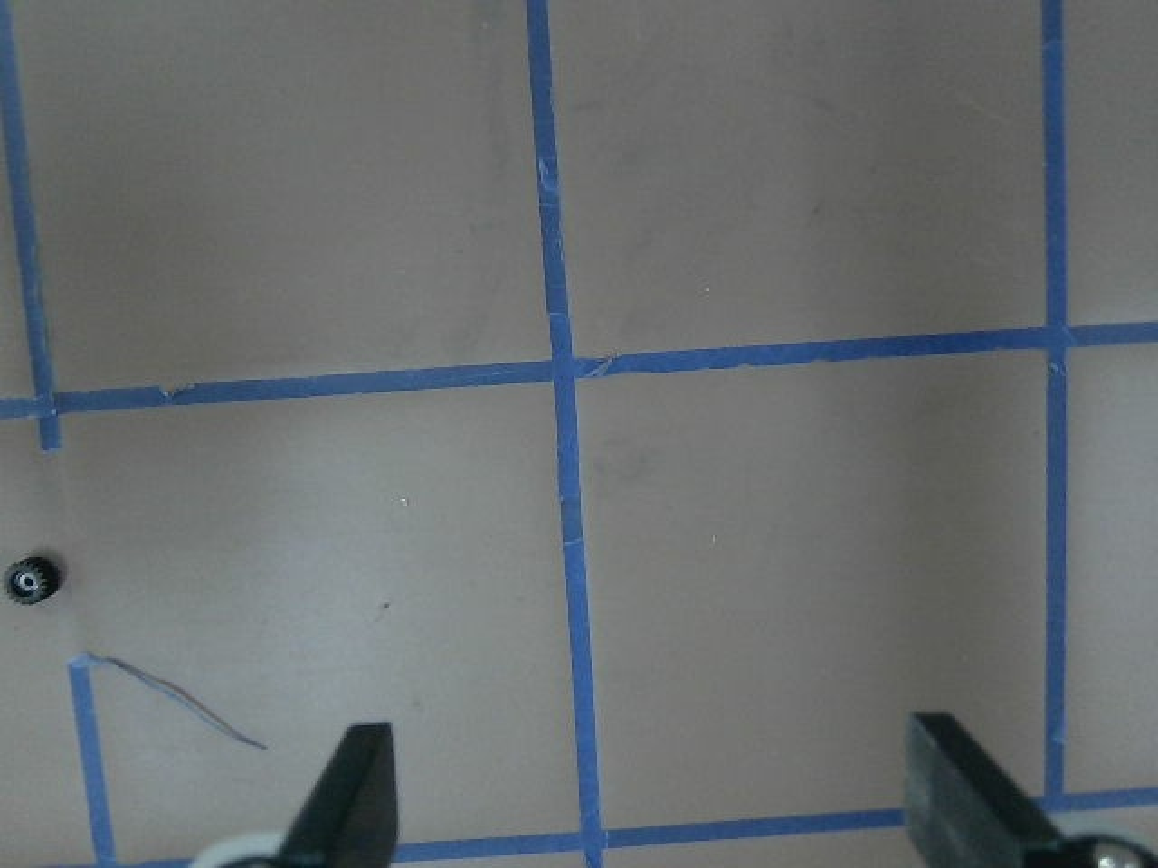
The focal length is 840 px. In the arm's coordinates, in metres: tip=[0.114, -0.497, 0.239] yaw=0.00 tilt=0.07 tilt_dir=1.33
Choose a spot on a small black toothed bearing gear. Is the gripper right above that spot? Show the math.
Small black toothed bearing gear: pixel (33, 577)
Where the gripper would land: (600, 532)
Offset right in the image: about -0.270 m
Offset up in the image: about -0.013 m
Image right, in the arm's axes = (cos(yaw), sin(yaw)) = (cos(0.00), sin(0.00)) = (1.000, 0.000)
Image up, in the arm's axes = (-sin(yaw), cos(yaw)) = (0.000, 1.000)
Move = offset right * image right + offset up * image up = -0.270 * (1.000, 0.000) + (-0.013) * (0.000, 1.000) = (-0.270, -0.013) m
Goal = tip + move = (0.114, -0.497) + (-0.270, -0.013) = (-0.156, -0.510) m
Length of the move = sqrt((-0.270)^2 + (-0.013)^2) = 0.270 m
Lined up (within 0.02 m)? 0.270 >= 0.02, so no
